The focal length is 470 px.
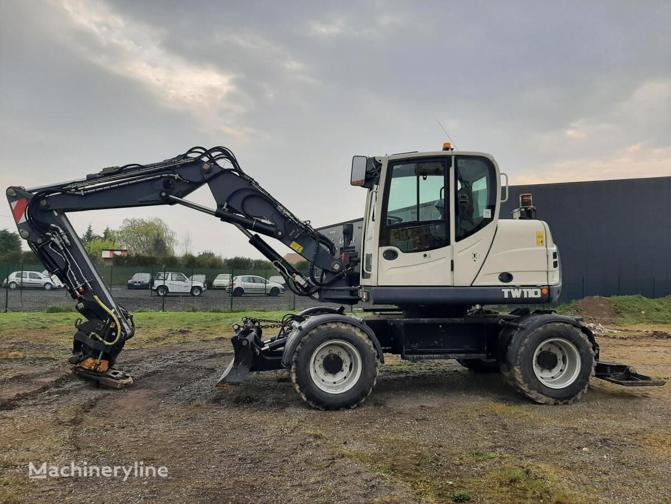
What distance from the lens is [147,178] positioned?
6824 mm

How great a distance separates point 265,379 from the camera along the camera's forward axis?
7.31 m

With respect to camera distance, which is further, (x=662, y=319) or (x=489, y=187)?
(x=662, y=319)

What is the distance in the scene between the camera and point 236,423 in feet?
16.9

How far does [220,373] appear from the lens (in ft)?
25.7

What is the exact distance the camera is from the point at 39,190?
670 centimetres

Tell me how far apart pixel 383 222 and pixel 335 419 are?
2529mm

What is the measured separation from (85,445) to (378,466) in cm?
274

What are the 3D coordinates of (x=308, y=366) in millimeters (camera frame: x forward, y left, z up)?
(5660, 322, -1387)

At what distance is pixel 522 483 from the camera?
366 cm

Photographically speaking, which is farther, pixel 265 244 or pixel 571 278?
pixel 571 278

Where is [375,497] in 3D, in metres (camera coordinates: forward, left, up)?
(3.45, -0.30, -1.81)

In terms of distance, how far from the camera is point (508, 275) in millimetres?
6230

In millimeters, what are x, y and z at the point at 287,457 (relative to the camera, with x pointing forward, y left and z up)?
(4176, 428, -1839)

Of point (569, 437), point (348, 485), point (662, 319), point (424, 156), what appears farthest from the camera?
point (662, 319)

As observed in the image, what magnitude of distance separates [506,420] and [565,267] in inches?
757

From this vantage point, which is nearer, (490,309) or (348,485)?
(348,485)

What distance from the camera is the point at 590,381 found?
662 centimetres

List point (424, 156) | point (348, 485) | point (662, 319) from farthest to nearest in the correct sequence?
point (662, 319) → point (424, 156) → point (348, 485)

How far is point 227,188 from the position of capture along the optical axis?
6973mm

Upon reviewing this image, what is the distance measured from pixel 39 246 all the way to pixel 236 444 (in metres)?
4.40

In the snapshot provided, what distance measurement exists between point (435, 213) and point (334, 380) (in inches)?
99.2

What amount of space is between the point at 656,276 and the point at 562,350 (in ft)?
62.0
